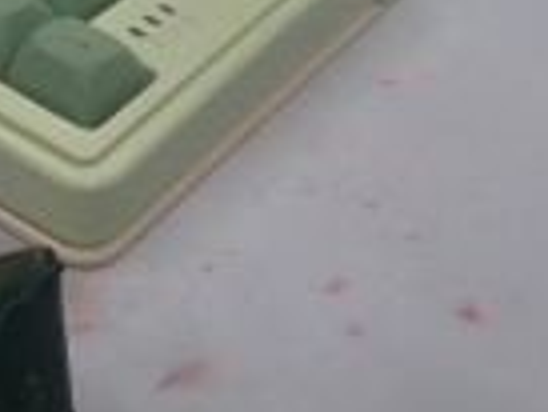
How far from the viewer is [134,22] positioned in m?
0.17

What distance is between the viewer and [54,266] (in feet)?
0.31

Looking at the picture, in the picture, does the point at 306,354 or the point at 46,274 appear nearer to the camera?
the point at 46,274

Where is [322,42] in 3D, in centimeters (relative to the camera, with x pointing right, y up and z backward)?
(1.2, 3.8, -20.7)

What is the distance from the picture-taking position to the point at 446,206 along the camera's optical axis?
193 millimetres

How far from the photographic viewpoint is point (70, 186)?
0.480 feet

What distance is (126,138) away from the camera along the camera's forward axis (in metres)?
0.15

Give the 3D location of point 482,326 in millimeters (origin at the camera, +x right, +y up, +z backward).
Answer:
(42, -24, -170)

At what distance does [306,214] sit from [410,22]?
8.7 cm

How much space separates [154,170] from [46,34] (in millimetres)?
29

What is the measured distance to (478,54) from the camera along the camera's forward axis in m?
0.24

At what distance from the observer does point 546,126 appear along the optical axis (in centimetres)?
22.4

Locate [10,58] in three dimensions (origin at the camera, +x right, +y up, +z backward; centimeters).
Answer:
(-4.6, 2.6, -15.7)

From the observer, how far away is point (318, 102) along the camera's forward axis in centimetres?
20.8

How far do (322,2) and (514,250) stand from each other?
0.07 m

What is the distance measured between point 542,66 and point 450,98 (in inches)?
1.57

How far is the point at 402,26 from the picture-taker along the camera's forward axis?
24.1 cm

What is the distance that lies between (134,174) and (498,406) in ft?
0.26

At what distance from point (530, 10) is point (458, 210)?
10.2cm

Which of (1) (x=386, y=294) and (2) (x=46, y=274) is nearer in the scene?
(2) (x=46, y=274)
